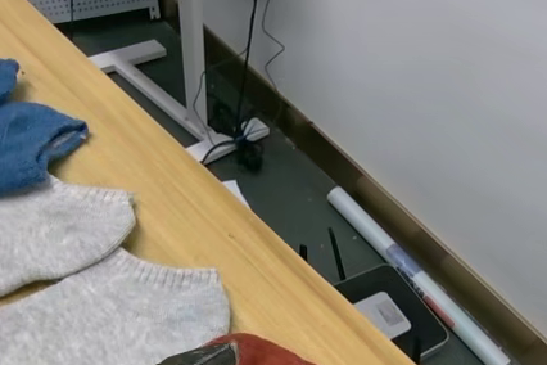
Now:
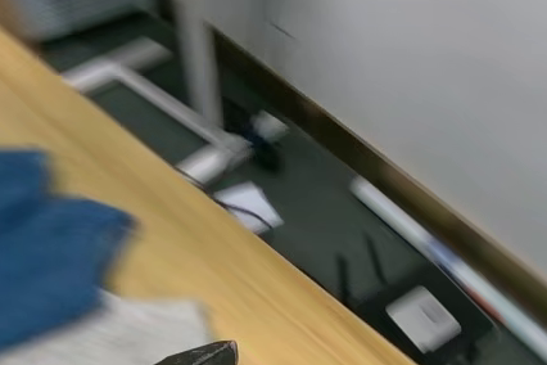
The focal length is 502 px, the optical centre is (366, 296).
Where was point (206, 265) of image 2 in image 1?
[146, 170]
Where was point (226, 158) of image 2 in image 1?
[205, 149]
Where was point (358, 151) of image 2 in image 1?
[335, 158]
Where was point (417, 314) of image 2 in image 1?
[373, 312]
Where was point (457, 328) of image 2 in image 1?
[408, 329]
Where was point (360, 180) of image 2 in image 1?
[335, 188]
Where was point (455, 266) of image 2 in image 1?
[414, 274]
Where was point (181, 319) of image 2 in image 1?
[114, 203]
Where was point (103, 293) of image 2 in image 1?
[52, 178]
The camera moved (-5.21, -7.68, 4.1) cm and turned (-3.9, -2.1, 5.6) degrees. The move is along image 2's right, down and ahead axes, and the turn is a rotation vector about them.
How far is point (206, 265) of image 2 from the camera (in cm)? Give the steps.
In image 1: (146, 170)
Lens distortion: small
With the camera's turn undone = (146, 170) rotated by (3.9, 2.1, -5.6) degrees = (151, 157)
Parallax in y = 157 - 265 = -108 px
Pixels from centre = 157 - 296 = -139 px
Depth = (focal length · move down - pixels from centre · move ahead) / parallax = (502 · (-7.68) - (-139) · 4.1) / (-108) = (-3855.36 - (-569.9)) / (-108) = -3285.46 / (-108) = 30.4 cm
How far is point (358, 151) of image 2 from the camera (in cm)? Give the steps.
In image 1: (335, 158)
Lens distortion: small
With the camera's turn undone = (335, 158) rotated by (3.9, 2.1, -5.6) degrees = (338, 124)
Parallax in y = 124 - 151 = -27 px
Pixels from centre = 124 - 296 = -172 px
Depth = (focal length · move down - pixels from centre · move ahead) / parallax = (502 · (-7.68) - (-172) · 4.1) / (-27) = (-3855.36 - (-705.2)) / (-27) = -3150.16 / (-27) = 116.7 cm
